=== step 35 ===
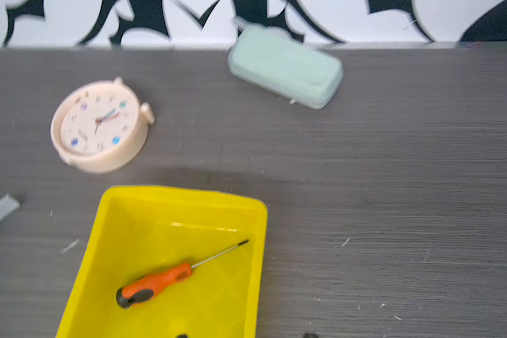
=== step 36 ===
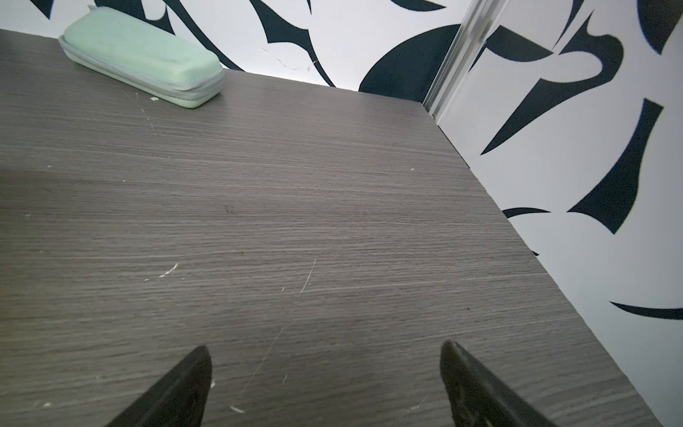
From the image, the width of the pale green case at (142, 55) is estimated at 7.0 cm.
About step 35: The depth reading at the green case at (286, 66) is 43.2 cm.
